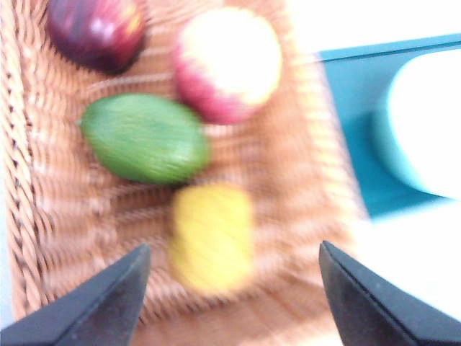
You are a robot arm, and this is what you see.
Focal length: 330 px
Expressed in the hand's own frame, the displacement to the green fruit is 5.7 cm left, 2.0 cm up and 9.6 cm forward.
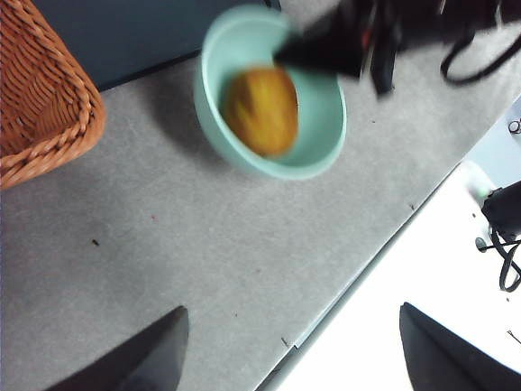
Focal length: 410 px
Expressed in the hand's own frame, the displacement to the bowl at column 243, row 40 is 4.2 cm left, 8.8 cm up and 25.0 cm forward.
